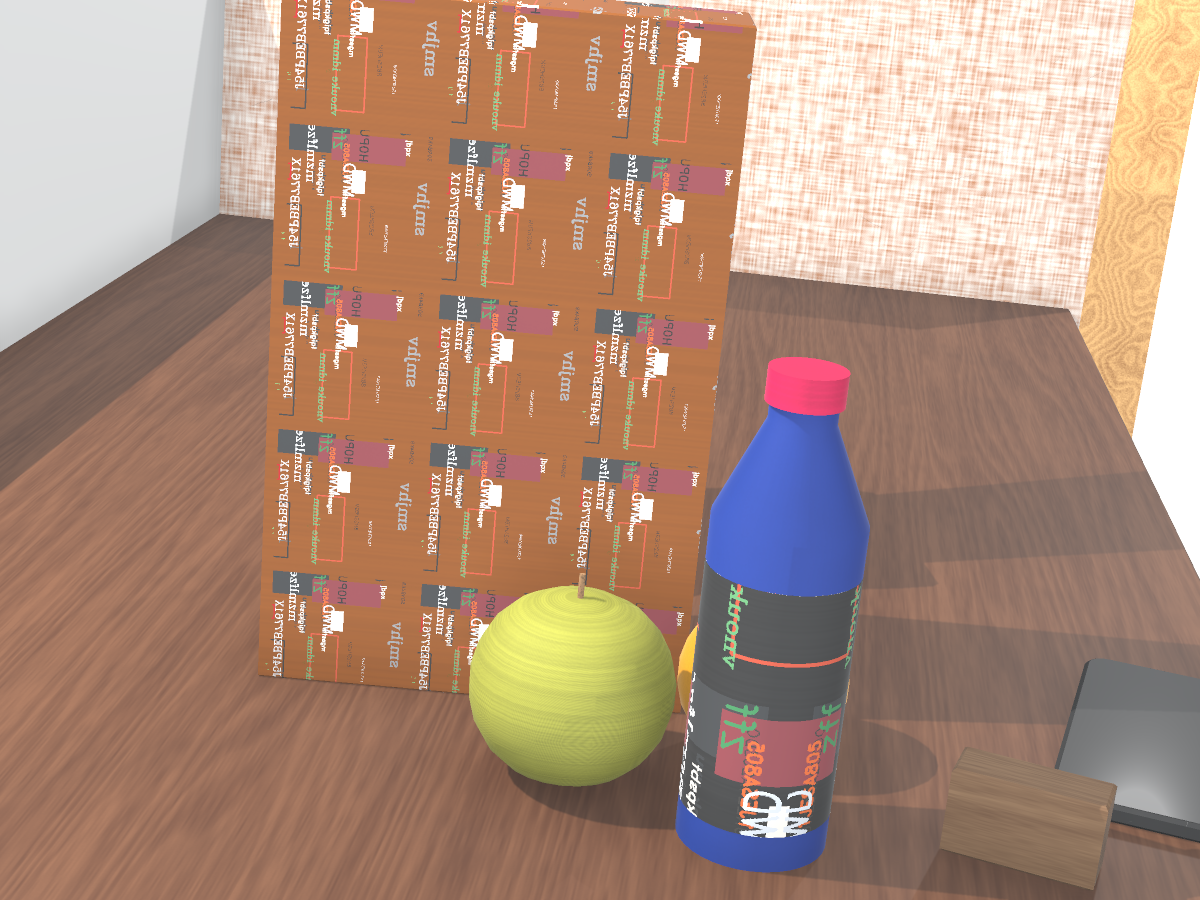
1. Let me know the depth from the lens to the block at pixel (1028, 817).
The block at pixel (1028, 817) sits about 744mm away.
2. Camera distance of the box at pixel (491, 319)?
802mm, roughly.
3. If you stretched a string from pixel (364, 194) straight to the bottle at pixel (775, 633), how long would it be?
That's roughly 249mm.
